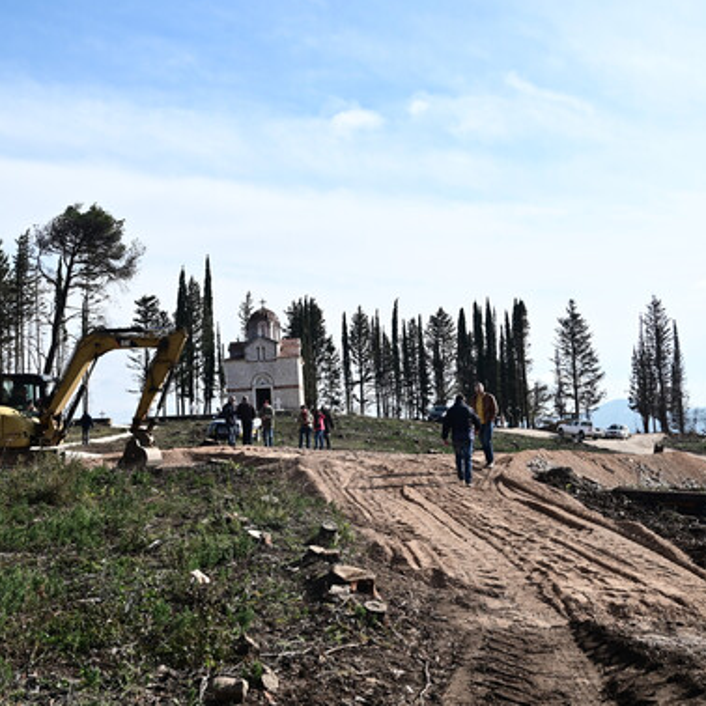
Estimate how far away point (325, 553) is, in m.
8.449
